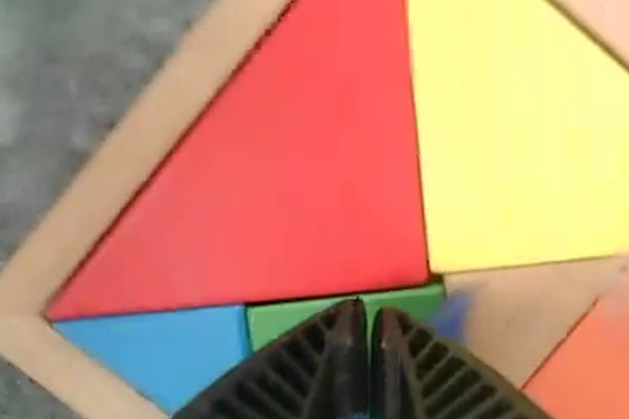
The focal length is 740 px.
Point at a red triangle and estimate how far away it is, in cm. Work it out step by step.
Location: (286, 197)
Edge pixels: (215, 100), (427, 272)
Size in the image = √((427 − 215)² + (272 − 100)²) = 273 px
Physical size ≈ 4.8 cm
Depth = focal length × physical size / size in the image = 740 × 4.8 / 273 = 13.0 cm
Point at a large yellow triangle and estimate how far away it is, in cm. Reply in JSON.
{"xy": [552, 158], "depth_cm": 13.2}
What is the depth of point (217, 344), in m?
0.134
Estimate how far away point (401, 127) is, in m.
0.131
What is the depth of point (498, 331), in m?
0.136
